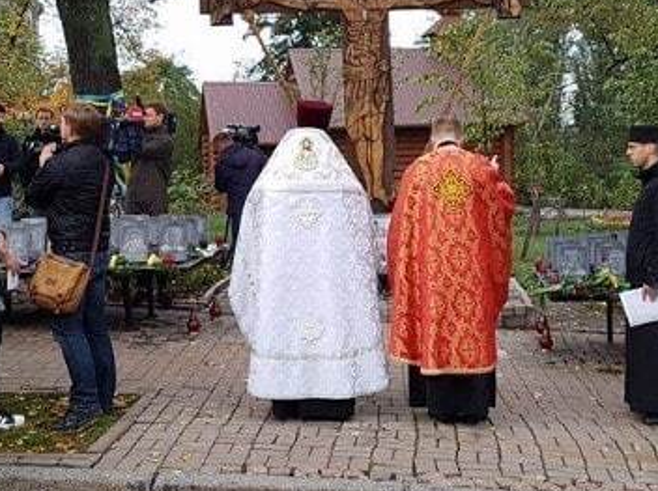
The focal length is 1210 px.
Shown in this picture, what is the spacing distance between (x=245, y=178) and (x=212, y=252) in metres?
0.89

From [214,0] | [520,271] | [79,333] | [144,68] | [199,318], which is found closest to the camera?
[79,333]

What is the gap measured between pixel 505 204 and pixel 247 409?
220 cm

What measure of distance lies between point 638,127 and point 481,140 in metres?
12.1

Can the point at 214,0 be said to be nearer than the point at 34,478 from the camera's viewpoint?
No

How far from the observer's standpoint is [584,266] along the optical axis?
34.0 feet

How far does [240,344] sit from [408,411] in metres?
3.13

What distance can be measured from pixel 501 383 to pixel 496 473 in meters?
2.89

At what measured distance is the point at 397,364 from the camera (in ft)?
34.5

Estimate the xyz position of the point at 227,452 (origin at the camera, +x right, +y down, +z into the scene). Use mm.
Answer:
(-576, 1169, 6953)

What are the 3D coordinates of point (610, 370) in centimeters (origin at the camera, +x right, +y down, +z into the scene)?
(234, 103, 1015)

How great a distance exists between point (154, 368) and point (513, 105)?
10800mm

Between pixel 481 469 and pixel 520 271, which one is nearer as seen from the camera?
pixel 481 469

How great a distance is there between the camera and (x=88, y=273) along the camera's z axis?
7304mm

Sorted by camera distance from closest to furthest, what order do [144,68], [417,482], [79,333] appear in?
[417,482], [79,333], [144,68]

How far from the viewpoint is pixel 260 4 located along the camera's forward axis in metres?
10.2

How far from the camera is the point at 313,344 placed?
7.84 meters

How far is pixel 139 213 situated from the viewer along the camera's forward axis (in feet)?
45.0

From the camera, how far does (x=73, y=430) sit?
24.4 feet

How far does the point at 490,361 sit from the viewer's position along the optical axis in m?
7.76

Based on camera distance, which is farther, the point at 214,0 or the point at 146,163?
the point at 146,163

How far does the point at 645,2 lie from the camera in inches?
908

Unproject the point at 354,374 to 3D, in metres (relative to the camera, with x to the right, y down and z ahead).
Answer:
(0.16, 0.82, 7.86)
